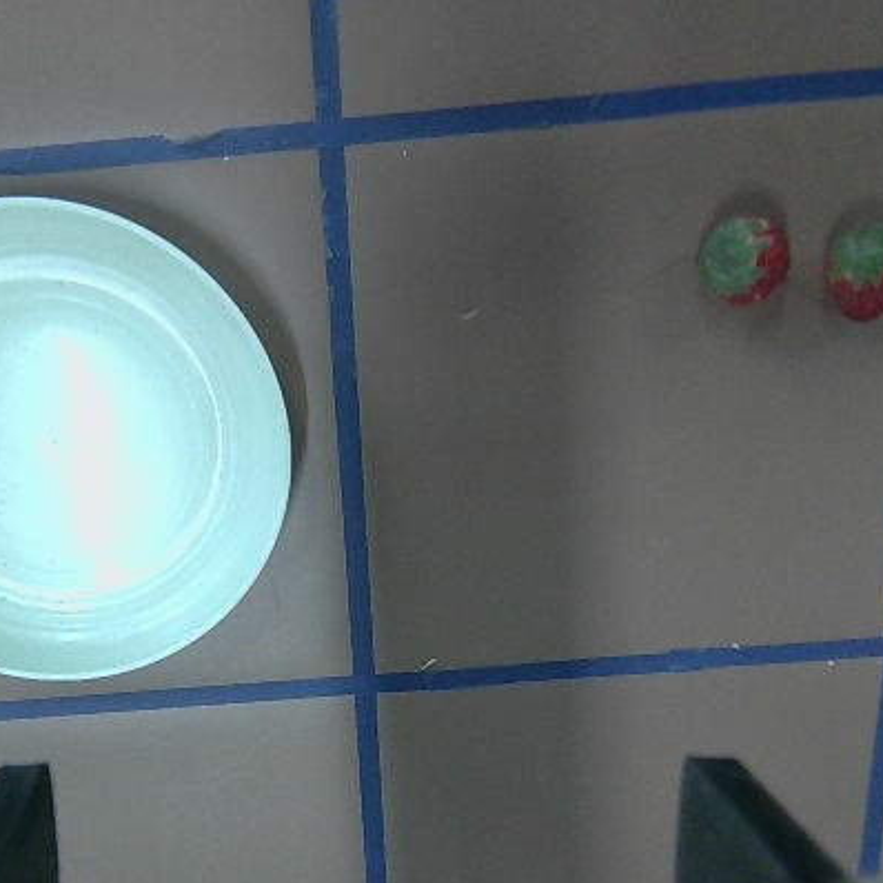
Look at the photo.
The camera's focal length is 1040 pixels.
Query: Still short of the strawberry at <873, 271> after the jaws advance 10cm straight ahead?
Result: Yes
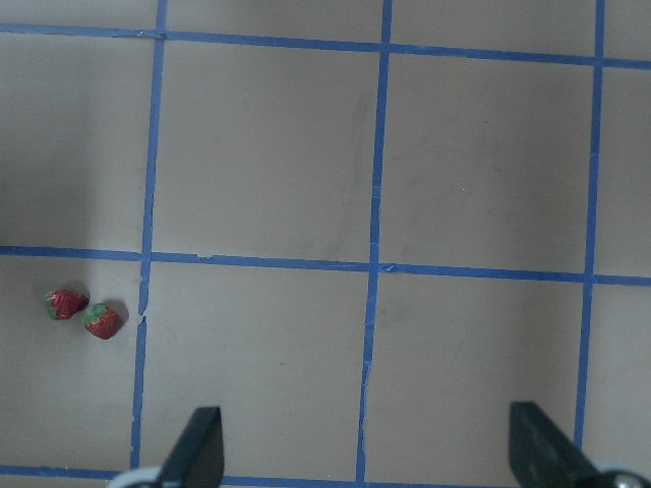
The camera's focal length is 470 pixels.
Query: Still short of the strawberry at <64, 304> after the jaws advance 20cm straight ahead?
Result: Yes
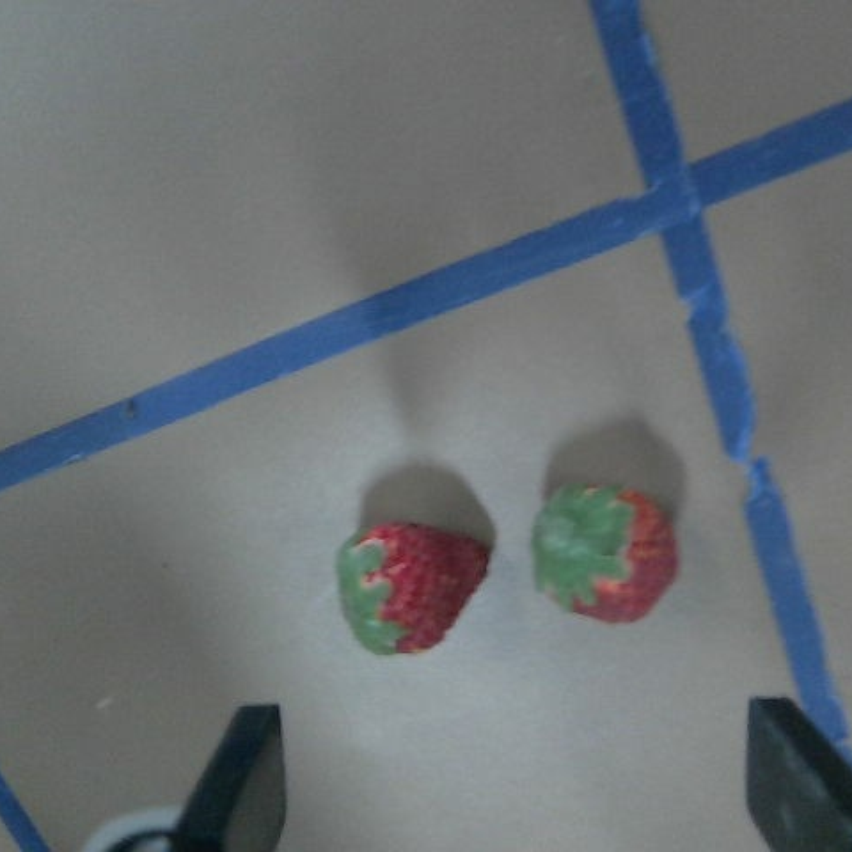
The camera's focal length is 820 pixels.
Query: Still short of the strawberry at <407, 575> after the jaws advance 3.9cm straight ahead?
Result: No
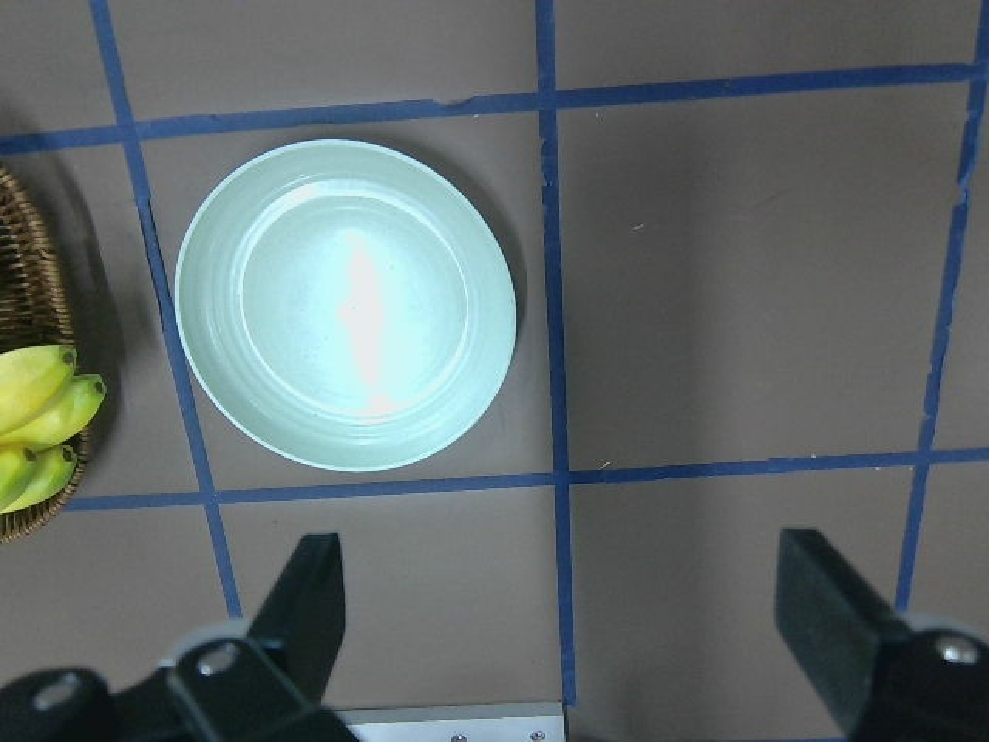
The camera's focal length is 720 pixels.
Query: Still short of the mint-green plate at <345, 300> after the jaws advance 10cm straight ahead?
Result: Yes
